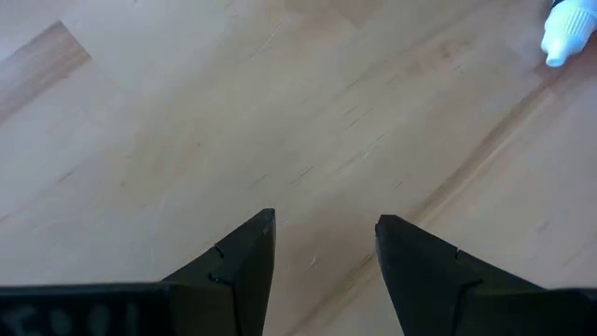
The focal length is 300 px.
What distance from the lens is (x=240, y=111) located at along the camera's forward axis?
0.420 ft

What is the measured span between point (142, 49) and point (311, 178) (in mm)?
92

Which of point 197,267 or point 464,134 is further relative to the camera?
point 464,134

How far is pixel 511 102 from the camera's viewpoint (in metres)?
0.132

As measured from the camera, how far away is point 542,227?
12.6cm

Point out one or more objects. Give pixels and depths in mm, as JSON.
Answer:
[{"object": "white cap", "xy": [564, 37], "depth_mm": 122}]

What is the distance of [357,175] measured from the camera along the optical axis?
12.7 centimetres

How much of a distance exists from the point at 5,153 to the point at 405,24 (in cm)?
17.9

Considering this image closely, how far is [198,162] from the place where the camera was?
125mm

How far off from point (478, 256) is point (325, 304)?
0.066 metres

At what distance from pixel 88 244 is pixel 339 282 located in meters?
0.103

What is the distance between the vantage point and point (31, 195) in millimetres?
122

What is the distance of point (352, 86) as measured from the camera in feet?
0.428

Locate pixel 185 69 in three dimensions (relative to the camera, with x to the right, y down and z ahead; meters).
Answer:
(-0.050, -0.044, 0.129)

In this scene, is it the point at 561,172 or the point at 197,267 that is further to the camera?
the point at 561,172

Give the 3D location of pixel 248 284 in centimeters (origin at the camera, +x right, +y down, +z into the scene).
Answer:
(-1.2, 2.6, 6.8)

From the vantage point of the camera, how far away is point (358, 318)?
0.395 feet
